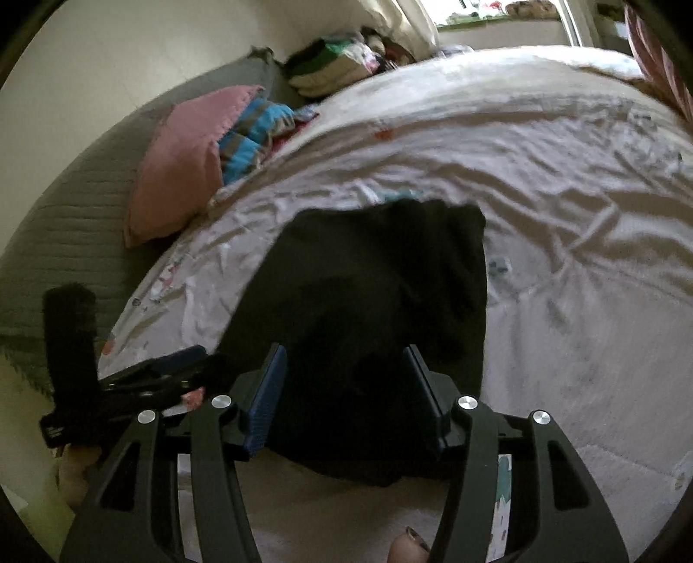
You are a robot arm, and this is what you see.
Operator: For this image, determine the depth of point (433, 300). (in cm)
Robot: 16.0
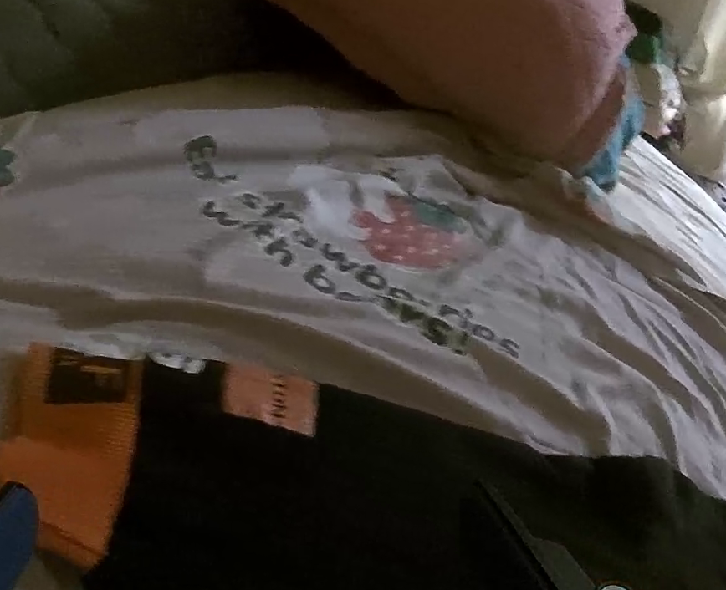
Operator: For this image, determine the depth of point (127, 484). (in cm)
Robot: 15.9
